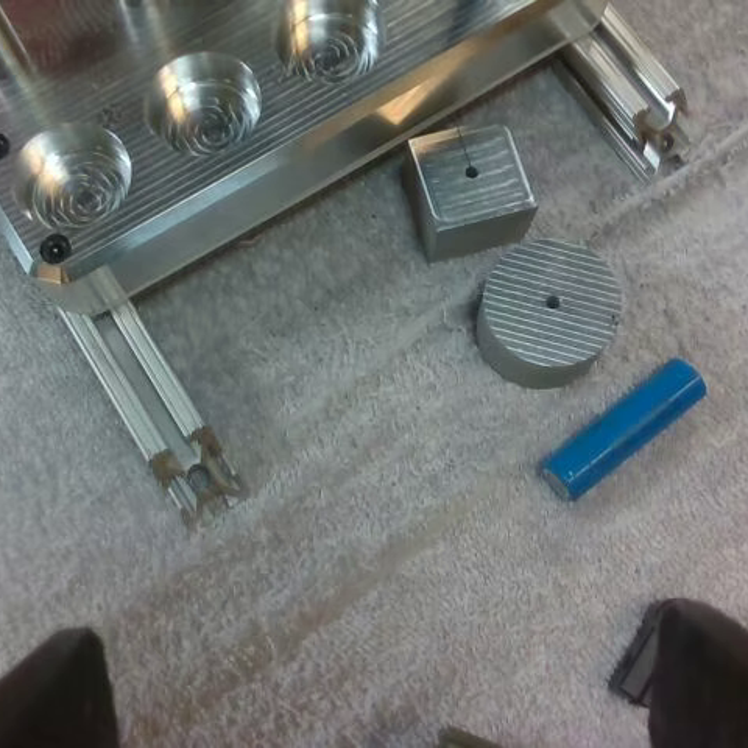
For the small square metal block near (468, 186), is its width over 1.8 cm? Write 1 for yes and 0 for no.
1
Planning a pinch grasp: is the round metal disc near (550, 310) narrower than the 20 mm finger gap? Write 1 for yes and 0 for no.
0
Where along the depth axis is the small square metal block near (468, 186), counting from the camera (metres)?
Approx. 0.355 m
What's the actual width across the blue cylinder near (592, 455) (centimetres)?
Approx. 1.7 cm
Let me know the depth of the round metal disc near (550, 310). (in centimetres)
Approx. 34.2 cm
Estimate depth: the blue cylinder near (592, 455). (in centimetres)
Approx. 34.0 cm
